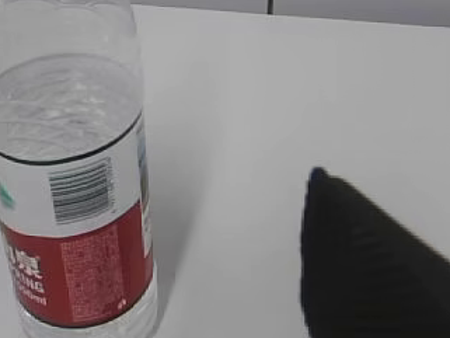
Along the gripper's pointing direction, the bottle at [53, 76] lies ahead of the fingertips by 10.4cm.
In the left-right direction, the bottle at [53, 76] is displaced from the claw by 2.2cm to the left.
